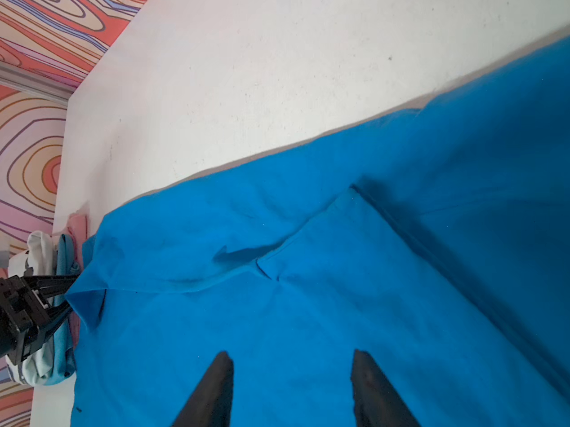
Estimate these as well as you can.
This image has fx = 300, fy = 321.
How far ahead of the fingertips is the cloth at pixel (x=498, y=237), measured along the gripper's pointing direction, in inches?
1.8 in
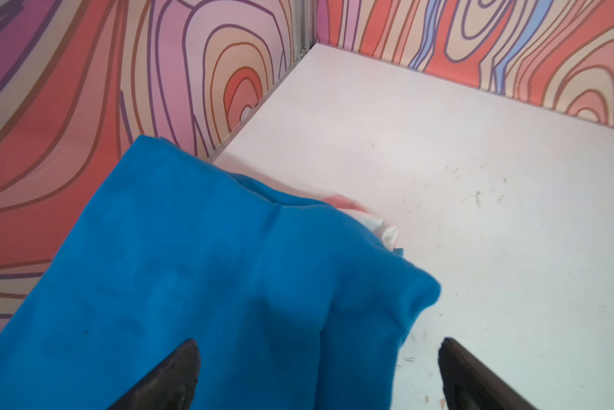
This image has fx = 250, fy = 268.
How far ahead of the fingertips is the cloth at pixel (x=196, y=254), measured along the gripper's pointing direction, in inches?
3.2 in
